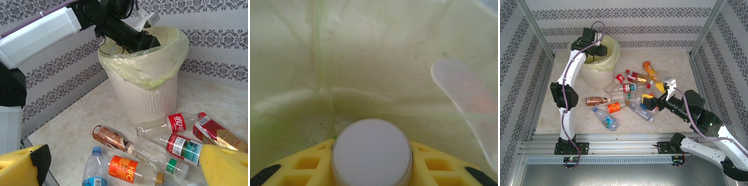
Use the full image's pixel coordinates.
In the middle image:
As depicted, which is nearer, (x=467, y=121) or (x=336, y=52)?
(x=467, y=121)

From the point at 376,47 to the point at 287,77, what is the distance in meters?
0.103

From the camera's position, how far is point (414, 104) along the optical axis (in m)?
0.132

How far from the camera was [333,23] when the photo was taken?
98 mm

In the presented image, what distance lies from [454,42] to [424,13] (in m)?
0.021

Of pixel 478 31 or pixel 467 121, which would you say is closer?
pixel 478 31

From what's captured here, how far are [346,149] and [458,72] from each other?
75 millimetres

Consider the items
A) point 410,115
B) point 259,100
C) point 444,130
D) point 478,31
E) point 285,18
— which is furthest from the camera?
point 259,100

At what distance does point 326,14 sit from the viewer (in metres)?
0.092

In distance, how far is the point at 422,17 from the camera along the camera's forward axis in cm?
7.5

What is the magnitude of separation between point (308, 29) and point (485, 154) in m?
0.147

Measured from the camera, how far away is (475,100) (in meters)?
0.092

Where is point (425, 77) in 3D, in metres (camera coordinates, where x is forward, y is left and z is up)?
(0.106, -0.037, 0.012)

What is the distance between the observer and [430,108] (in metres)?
0.121

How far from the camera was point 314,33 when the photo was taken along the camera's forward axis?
10.8 cm

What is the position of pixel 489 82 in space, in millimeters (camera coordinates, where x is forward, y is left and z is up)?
(80, -63, 6)

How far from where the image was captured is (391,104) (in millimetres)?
152

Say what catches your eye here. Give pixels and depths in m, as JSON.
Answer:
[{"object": "white cap", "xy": [371, 153], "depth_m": 0.067}]
